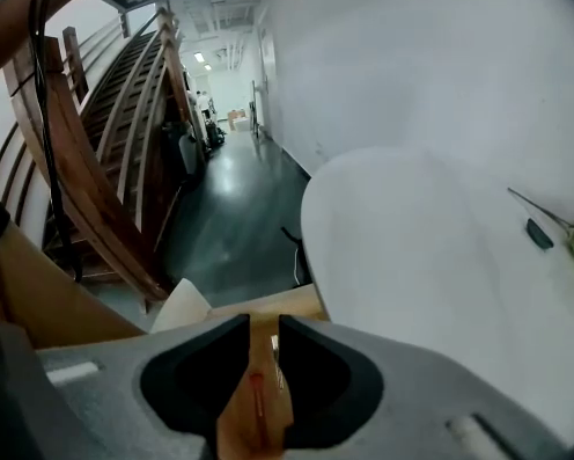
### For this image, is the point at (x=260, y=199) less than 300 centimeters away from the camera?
Yes.

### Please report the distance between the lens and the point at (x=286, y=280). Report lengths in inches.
42.2 inches.

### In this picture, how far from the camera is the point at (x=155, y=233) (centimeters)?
110.8 centimeters.

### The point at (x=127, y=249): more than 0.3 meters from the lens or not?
Yes.

